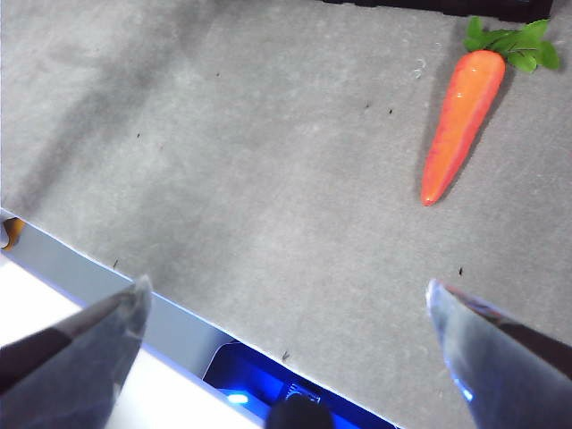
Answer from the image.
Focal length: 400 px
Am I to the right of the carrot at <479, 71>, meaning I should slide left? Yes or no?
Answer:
No.
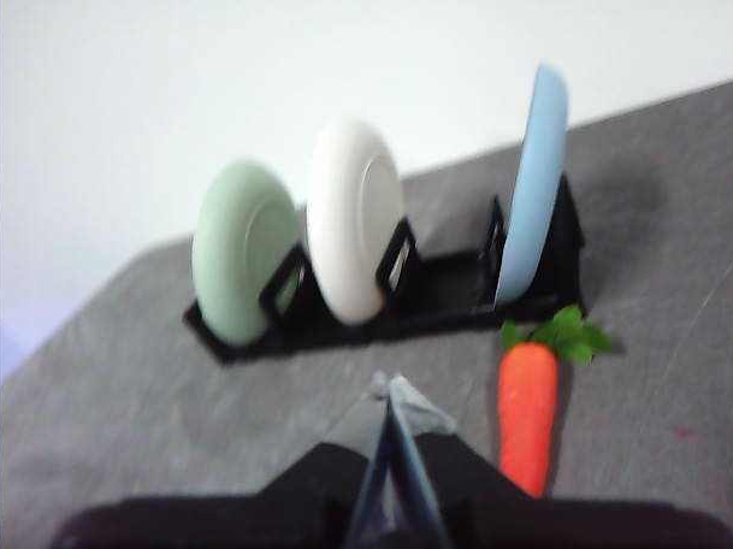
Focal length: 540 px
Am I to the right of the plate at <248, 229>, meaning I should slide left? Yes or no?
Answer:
Yes.
